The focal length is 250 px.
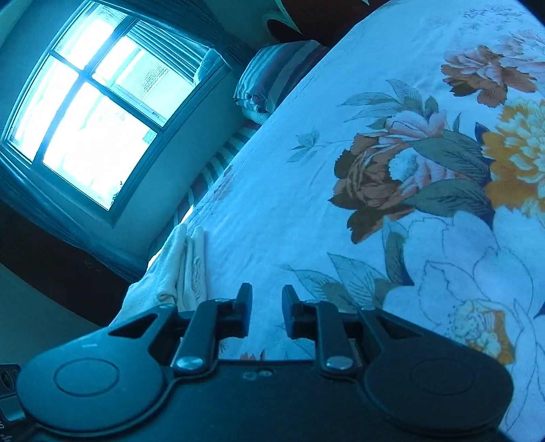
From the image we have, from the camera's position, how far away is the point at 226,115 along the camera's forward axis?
181.2 cm

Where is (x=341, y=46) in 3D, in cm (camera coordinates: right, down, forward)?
(15.0, -37.4, 39.7)

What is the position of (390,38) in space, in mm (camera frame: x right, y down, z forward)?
(193, -301, 274)

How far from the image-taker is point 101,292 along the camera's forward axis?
2.117 m

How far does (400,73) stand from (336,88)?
0.112 metres

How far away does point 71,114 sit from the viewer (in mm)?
1459

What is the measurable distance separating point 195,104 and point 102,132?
0.830m

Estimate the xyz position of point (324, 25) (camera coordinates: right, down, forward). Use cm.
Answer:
(32.2, -116.1, 105.3)

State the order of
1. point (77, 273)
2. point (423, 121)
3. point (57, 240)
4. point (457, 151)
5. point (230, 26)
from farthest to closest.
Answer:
point (77, 273), point (57, 240), point (230, 26), point (423, 121), point (457, 151)

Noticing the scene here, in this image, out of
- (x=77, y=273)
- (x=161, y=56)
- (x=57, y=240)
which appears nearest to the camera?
(x=161, y=56)

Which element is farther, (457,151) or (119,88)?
(119,88)

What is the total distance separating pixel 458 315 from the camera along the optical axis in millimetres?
95

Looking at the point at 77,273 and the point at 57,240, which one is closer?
the point at 57,240

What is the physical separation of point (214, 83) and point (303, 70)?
90.9 cm

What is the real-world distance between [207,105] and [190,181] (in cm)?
62.2

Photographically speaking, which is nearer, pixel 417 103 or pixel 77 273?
pixel 417 103

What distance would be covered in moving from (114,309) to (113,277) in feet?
1.419

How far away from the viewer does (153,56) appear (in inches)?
60.32

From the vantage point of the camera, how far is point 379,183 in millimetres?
180

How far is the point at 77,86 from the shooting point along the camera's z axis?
1.341 metres

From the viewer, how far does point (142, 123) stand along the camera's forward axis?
1.741m

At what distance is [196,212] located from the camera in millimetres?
484

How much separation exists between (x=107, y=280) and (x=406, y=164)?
2586mm
